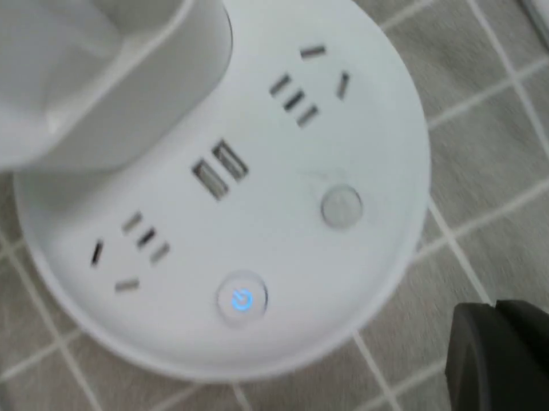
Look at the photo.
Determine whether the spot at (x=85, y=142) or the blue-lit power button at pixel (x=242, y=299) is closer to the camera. the spot at (x=85, y=142)
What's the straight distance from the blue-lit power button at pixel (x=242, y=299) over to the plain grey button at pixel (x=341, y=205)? 1.7 inches
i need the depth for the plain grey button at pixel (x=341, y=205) 6.3 inches
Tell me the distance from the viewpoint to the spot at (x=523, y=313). 4.2 inches
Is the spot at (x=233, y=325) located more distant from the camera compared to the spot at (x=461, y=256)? no
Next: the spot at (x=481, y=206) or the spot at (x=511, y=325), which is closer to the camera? the spot at (x=511, y=325)
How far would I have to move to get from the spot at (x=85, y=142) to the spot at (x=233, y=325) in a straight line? 2.9 inches
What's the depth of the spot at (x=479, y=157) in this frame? 7.4 inches
